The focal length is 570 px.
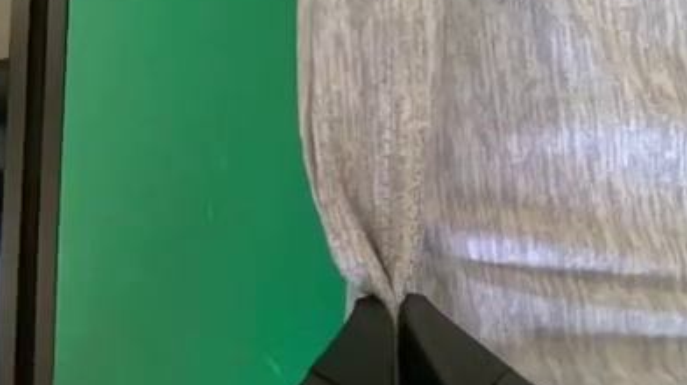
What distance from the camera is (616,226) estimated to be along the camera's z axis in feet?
0.489

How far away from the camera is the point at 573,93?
15.2 cm

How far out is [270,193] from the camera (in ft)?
0.546

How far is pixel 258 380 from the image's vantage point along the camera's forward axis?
0.162 metres

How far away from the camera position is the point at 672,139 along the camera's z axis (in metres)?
0.148

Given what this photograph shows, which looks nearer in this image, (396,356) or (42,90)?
(396,356)

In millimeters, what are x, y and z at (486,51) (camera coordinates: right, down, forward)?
(38, -37, 153)

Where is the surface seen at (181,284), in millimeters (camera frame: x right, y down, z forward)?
(-49, 28, 169)

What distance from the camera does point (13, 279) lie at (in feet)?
0.578

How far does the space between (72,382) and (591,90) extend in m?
0.173

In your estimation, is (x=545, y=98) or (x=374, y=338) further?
(x=545, y=98)

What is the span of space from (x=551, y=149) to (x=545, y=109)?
0.035 ft

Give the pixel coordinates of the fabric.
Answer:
[384, 233]

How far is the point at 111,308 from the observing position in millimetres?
172

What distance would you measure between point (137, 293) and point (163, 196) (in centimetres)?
3.1

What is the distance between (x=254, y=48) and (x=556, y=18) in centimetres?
8.4

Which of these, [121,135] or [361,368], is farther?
[121,135]

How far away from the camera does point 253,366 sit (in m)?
0.162
